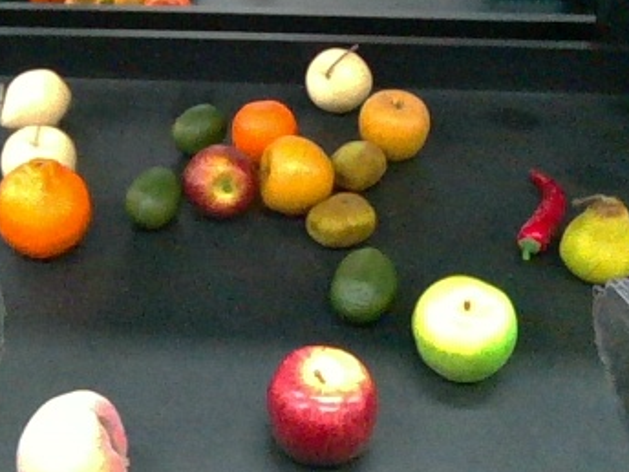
Q1. 6 inches wide hole, the red apple pass or not
(yes/no)
A1. Yes.

Q2. distance camera the red apple
A2. 20.2 inches.

